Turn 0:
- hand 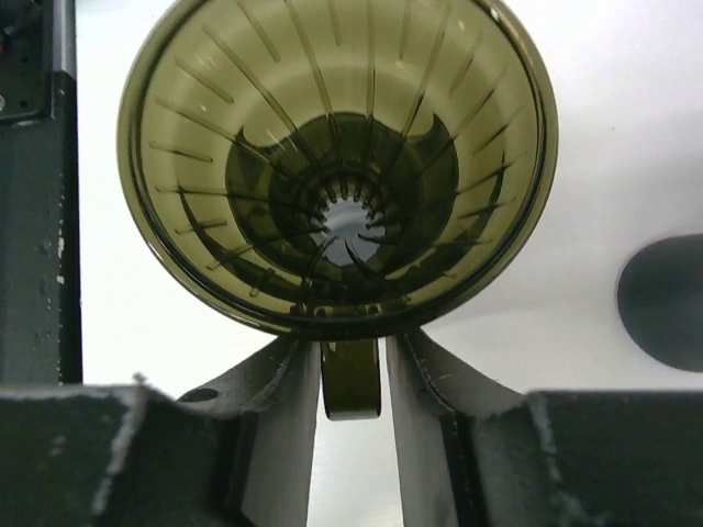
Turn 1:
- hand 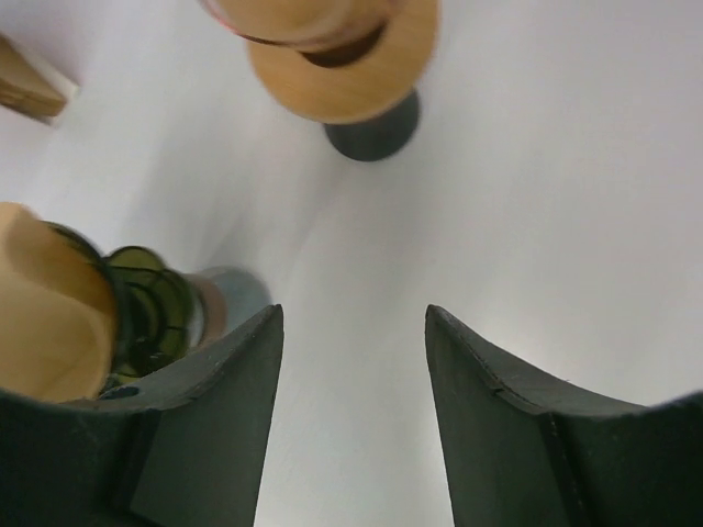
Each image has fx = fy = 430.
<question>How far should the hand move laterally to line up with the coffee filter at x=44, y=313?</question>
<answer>0.136 metres to the left.</answer>
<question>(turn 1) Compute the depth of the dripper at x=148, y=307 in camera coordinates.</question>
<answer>Approximately 0.259 metres.</answer>
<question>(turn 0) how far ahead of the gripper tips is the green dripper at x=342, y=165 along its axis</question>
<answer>Approximately 0.055 metres.</answer>
